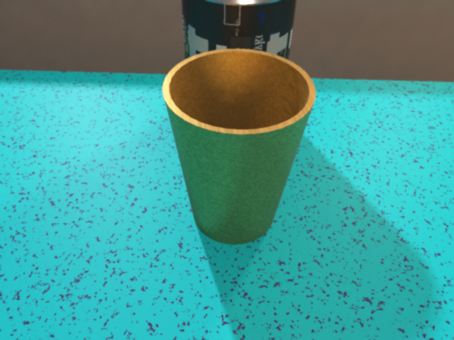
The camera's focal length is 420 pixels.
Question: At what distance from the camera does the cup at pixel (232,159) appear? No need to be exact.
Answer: 7 inches

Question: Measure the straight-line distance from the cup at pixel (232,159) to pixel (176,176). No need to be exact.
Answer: 4 inches

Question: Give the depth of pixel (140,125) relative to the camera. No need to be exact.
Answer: 13 inches

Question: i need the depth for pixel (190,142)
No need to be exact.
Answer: 8 inches

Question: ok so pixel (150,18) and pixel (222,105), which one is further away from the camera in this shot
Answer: pixel (150,18)

